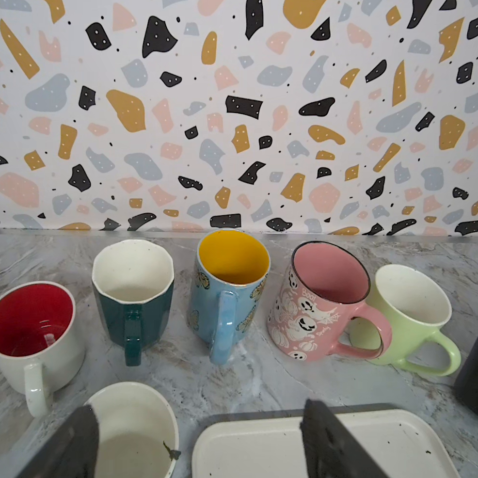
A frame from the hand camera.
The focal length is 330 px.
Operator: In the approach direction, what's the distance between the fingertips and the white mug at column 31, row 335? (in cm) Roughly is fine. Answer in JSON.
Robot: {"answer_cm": 23}
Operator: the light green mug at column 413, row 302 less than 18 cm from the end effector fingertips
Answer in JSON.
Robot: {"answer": false}
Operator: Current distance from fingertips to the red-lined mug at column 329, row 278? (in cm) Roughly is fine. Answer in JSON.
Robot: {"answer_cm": 35}
